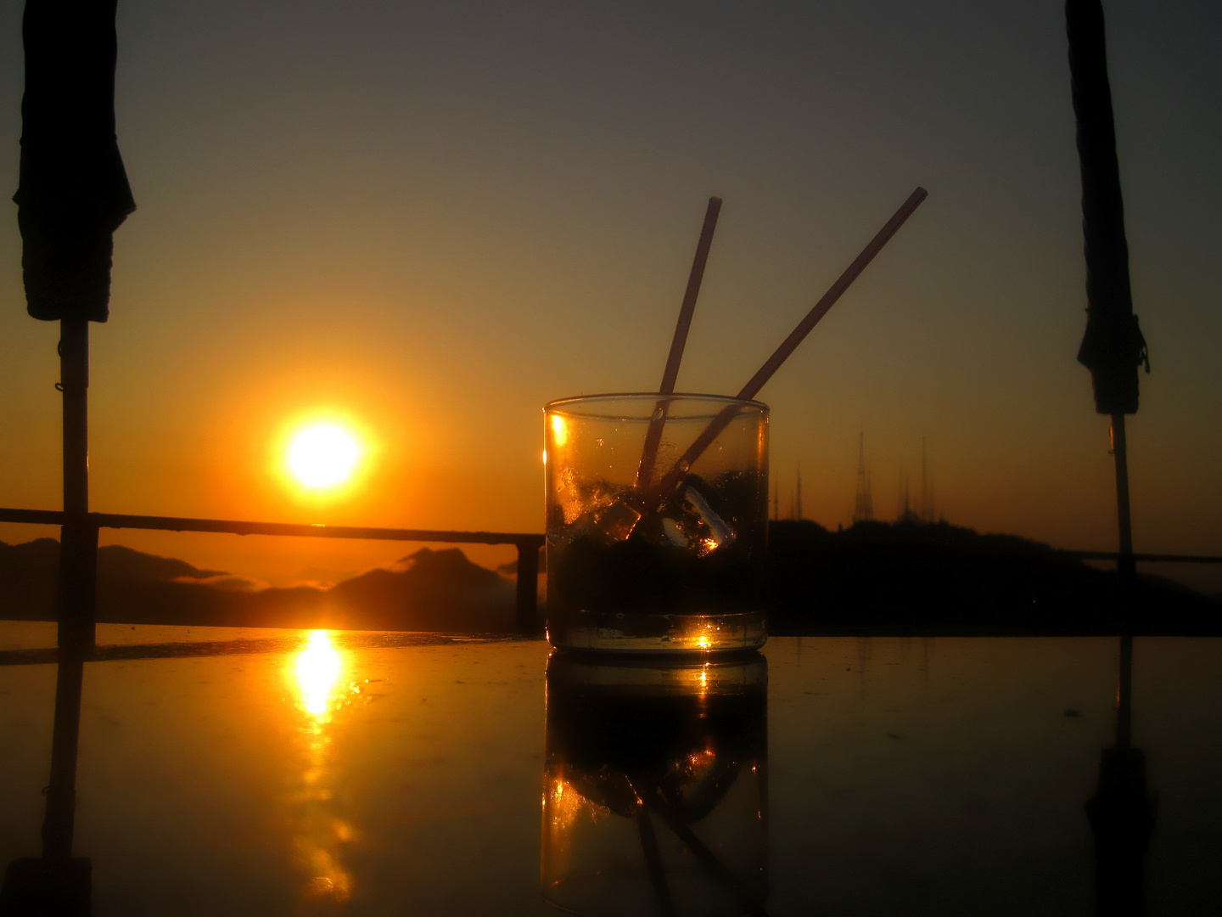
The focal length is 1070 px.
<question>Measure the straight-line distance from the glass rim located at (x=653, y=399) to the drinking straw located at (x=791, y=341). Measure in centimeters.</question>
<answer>5.9</answer>
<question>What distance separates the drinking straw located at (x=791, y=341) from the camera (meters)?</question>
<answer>0.400</answer>
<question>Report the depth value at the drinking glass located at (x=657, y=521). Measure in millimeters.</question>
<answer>381</answer>
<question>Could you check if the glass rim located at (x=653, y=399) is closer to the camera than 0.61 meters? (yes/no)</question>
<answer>yes</answer>
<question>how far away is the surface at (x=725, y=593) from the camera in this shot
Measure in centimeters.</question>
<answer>36.9</answer>
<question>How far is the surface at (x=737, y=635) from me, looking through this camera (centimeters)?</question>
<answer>36.9</answer>
